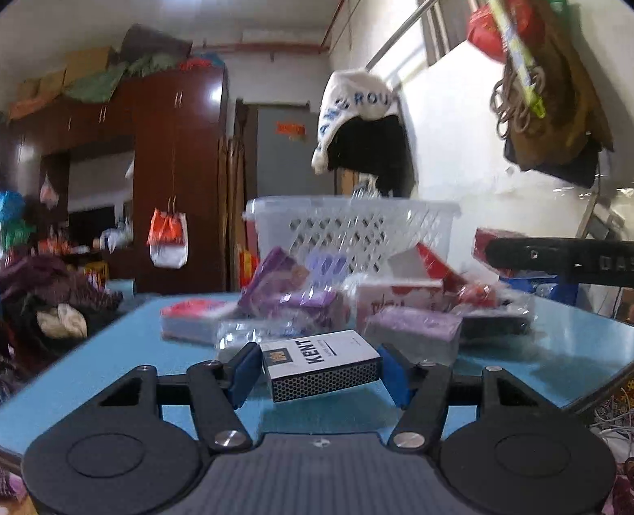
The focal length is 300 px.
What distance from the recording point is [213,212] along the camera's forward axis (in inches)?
94.93

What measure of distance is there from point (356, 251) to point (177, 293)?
237.4 cm

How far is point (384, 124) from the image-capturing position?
1.481 metres

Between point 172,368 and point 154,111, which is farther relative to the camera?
point 154,111

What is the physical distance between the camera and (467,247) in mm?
1076

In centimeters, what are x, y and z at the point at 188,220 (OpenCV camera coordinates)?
(-107.2, -31.7, 236.0)

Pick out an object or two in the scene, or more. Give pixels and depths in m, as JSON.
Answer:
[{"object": "white KENT cigarette pack", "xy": [319, 366], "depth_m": 0.125}, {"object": "blue table", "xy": [156, 337], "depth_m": 0.264}, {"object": "white lattice basket", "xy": [351, 231], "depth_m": 0.349}]

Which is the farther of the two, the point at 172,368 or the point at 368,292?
the point at 368,292

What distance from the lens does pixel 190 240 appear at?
7.801 ft

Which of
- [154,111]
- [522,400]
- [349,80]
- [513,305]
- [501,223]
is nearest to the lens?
[522,400]

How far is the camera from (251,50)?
8.933ft

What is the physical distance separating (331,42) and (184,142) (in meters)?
1.906

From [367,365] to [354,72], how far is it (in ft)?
5.613

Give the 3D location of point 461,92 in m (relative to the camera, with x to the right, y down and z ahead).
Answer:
(0.579, -0.682, 0.998)

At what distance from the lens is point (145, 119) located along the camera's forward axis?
7.147 feet

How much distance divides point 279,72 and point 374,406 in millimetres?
3505

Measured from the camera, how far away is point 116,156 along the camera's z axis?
2.525m

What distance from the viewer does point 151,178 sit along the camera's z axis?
2256 millimetres
